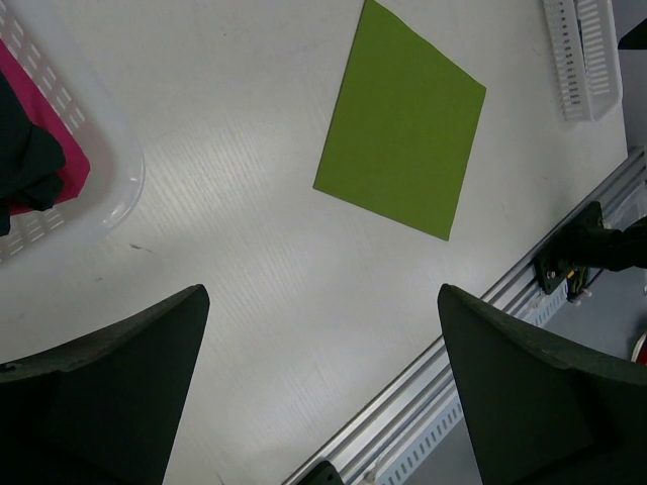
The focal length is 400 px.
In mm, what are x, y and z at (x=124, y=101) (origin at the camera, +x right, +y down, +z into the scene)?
(-141, -104, 277)

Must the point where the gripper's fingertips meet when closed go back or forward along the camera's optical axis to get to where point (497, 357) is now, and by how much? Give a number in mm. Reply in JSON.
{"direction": "back", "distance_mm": 50}

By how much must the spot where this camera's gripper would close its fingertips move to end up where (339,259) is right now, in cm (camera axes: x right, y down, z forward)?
(1.5, -0.7, 24.3)

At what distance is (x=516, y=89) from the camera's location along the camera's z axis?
52.0 cm

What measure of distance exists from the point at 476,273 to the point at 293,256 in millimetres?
273

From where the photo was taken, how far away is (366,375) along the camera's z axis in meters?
0.430

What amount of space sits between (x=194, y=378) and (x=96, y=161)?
197 mm

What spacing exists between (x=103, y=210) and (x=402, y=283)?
1.067 ft

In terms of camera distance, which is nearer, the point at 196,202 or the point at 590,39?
the point at 196,202

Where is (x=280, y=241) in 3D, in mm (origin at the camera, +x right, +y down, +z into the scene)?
(-40, -6, 356)

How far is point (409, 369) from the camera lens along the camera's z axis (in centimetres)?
46.6

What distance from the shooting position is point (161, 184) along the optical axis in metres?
0.296

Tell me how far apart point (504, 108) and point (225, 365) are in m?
0.458

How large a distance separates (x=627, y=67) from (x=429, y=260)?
1.934 ft

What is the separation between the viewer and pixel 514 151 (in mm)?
532

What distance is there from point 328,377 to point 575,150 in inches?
21.07

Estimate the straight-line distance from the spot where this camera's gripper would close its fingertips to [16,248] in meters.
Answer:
0.148

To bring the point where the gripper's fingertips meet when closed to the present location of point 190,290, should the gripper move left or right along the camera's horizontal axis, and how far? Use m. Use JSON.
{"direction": "left", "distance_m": 0.045}

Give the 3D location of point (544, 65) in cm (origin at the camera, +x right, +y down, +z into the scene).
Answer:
(30.7, -25.8, 55.0)

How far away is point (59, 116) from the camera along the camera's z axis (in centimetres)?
20.1

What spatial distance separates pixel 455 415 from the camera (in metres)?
0.522

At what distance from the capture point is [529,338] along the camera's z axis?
0.303ft

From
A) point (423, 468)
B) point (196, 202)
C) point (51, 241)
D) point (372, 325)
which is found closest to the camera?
point (51, 241)

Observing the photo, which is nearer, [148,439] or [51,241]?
[148,439]

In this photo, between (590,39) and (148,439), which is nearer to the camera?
(148,439)

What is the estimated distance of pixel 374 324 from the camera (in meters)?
0.428

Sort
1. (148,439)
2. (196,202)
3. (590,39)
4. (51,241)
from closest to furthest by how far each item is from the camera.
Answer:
(148,439), (51,241), (196,202), (590,39)
